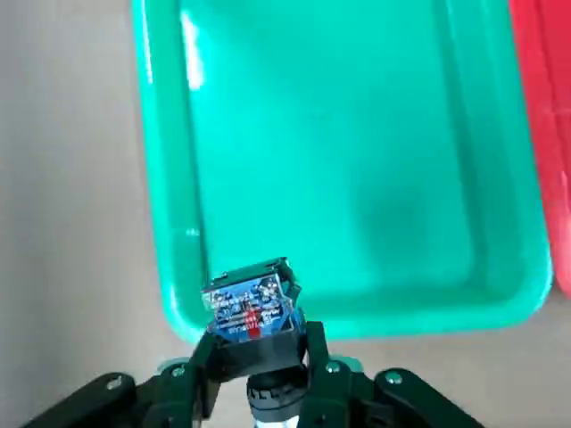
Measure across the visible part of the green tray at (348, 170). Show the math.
Real size ≈ 26.6 cm
Edges: (148, 175), (531, 150)
Size in pixels = √((531 - 148)² + (175 - 150)²) = 384 px
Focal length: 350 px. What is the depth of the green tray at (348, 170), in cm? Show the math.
Depth = focal length × real size / size in pixels = 350 × 26.6 / 384 = 24.2 cm
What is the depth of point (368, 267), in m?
0.26
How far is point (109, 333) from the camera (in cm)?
30.7
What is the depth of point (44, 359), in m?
0.32
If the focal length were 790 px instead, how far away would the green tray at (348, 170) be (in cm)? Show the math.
Depth = focal length × real size / size in pixels = 790 × 26.6 / 384 = 54.7 cm
